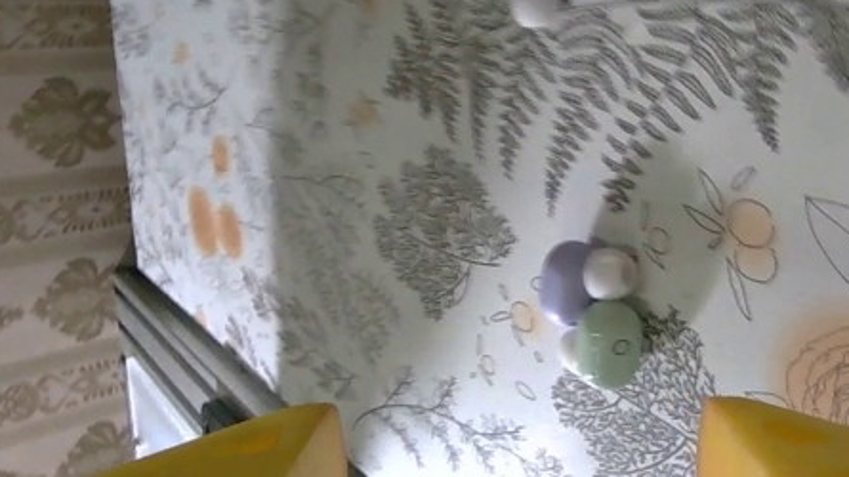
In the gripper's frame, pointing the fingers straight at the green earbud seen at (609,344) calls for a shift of 0.9 inches right and 1.6 inches down.
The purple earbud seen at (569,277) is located 3.4 inches from the end effector's fingertips.
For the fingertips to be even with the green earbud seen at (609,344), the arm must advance 2.7 inches.
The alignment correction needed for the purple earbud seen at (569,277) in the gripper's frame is 0.5 inches right and 1.2 inches down.
